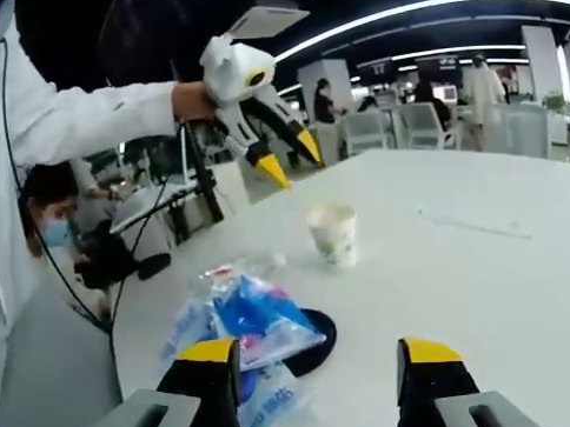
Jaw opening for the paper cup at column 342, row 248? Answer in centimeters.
6 cm
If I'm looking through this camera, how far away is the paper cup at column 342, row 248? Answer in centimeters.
35 cm
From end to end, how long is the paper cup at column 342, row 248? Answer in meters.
0.09 m
